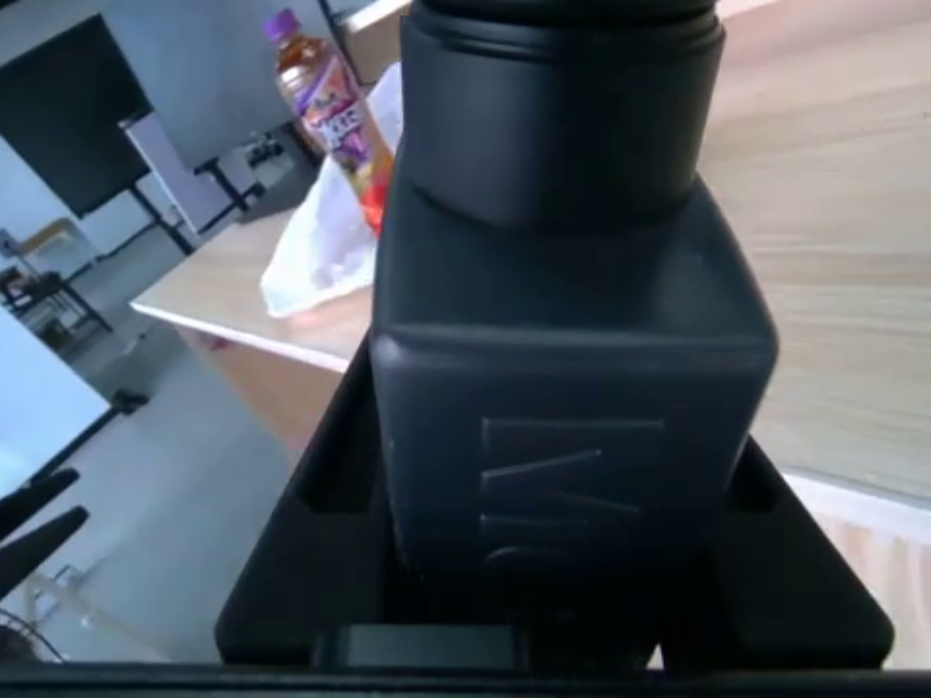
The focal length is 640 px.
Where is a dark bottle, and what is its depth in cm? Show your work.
Position in the image: (575, 348)
Edges: (375, 301), (763, 301)
Size in the image = 763 - 375 = 388 px
True size ≈ 3.6 cm
Depth = focal length * true size / size in the image = 640 * 3.6 / 388 = 5.9 cm
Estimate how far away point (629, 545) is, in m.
0.07
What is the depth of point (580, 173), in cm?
6.0
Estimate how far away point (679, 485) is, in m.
0.07
